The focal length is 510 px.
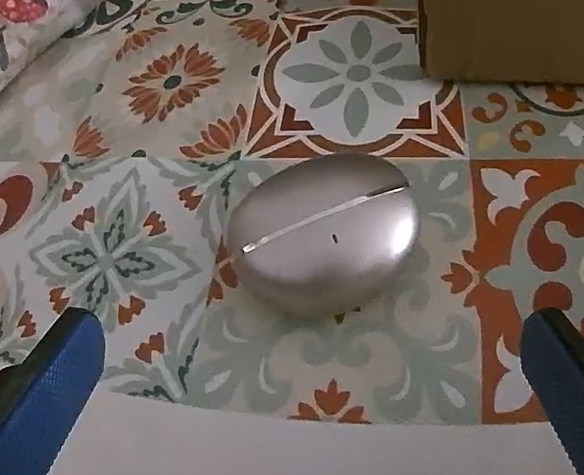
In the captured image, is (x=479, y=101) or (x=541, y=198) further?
(x=479, y=101)

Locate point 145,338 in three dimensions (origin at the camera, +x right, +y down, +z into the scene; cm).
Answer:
(-5.2, 3.7, 17.5)

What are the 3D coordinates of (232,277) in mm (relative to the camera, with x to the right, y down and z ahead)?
(-21, 14, 181)

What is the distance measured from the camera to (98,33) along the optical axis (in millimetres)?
282

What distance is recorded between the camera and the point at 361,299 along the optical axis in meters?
0.16

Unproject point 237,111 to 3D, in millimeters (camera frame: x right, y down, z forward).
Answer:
(-24, -56, 220)

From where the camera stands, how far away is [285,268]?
0.15 metres

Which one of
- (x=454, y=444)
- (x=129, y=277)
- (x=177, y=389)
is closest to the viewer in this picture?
(x=454, y=444)

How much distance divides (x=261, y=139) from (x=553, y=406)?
15.8cm

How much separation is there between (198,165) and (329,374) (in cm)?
10.4

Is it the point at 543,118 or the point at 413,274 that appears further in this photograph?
the point at 543,118

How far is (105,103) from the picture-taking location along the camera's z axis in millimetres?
245

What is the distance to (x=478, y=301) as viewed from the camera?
0.16 metres

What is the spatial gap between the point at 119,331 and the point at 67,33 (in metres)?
0.22

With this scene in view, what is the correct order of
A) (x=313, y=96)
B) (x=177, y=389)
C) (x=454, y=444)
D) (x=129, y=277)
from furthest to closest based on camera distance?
1. (x=313, y=96)
2. (x=129, y=277)
3. (x=177, y=389)
4. (x=454, y=444)

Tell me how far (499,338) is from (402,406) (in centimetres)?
3.8

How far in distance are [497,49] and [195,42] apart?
159 mm

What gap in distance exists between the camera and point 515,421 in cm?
13.8

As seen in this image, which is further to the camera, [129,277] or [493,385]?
[129,277]

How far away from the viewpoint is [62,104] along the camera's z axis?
0.25m

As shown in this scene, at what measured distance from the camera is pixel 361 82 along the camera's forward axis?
21.8cm

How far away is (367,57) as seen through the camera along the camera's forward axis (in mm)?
226

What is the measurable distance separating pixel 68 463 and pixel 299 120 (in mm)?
166
